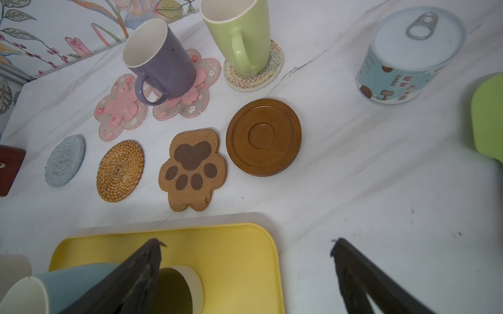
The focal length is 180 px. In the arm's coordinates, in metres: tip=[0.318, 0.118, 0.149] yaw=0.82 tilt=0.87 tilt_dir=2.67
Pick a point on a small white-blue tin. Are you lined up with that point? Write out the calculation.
Small white-blue tin: at (410, 57)
Going straight down, the gripper lands at: (277, 231)
Error right in the picture: about 0.150 m
Error up in the picture: about 0.152 m
Picture right, in the arm's axes = (cos(yaw), sin(yaw)) = (cos(0.82), sin(0.82)) = (0.682, 0.731)
Picture up, in the arm's axes = (-sin(yaw), cos(yaw)) = (-0.731, 0.682)
Move = error right * picture right + error up * picture up = 0.150 * (0.682, 0.731) + 0.152 * (-0.731, 0.682) = (-0.009, 0.213) m
Target = tip + move = (0.318, 0.118) + (-0.009, 0.213) = (0.309, 0.331) m
Distance to move = sqrt((-0.009)^2 + 0.213^2) = 0.213 m
Lined up (within 0.02 m)? 0.213 >= 0.02, so no
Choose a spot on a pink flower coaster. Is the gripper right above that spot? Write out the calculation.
Pink flower coaster: at (190, 103)
Going straight down, the gripper lands at: (277, 231)
Error right in the picture: about -0.141 m
Error up in the picture: about 0.198 m
Picture right, in the arm's axes = (cos(yaw), sin(yaw)) = (cos(0.82), sin(0.82)) = (0.682, 0.731)
Picture up, in the arm's axes = (-sin(yaw), cos(yaw)) = (-0.731, 0.682)
Move = error right * picture right + error up * picture up = -0.141 * (0.682, 0.731) + 0.198 * (-0.731, 0.682) = (-0.241, 0.032) m
Target = tip + move = (0.318, 0.118) + (-0.241, 0.032) = (0.077, 0.150) m
Distance to move = sqrt((-0.241)^2 + 0.032^2) = 0.243 m
Lined up (within 0.02 m)? 0.243 >= 0.02, so no
